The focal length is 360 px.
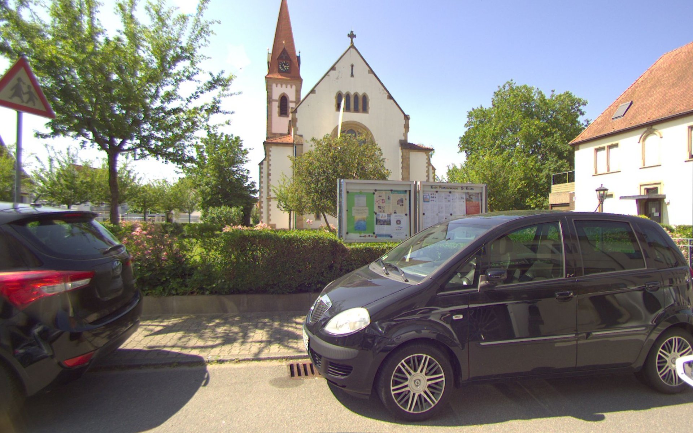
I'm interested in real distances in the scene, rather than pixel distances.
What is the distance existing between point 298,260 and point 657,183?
26.4m

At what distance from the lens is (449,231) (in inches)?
141

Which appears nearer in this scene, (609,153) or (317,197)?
(317,197)

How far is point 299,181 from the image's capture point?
15806 millimetres

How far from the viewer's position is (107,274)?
10.5 ft

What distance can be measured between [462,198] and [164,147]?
5.78m

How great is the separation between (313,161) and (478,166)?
7.91 meters

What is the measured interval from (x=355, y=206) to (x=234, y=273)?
2.28 meters

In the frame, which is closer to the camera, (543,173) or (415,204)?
(415,204)

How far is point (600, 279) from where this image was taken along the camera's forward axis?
10.5ft

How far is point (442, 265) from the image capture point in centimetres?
277

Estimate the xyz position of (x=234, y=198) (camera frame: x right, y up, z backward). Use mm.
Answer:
(-12563, 2134, -38830)

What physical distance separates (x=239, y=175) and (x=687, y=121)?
3704cm

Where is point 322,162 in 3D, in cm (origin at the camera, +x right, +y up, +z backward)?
(-124, 250, -1626)

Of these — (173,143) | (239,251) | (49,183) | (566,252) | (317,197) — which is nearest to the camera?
(566,252)

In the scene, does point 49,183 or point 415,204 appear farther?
point 49,183

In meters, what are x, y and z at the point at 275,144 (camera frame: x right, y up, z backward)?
(-7.32, 7.13, -35.55)

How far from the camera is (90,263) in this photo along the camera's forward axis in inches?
118

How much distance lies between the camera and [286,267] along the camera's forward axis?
5.70 m

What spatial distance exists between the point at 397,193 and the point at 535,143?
4655cm

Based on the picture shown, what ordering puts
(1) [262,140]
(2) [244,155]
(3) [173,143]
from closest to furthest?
(3) [173,143] → (1) [262,140] → (2) [244,155]

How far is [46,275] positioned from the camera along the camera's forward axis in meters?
2.62

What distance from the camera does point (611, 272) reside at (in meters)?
3.15
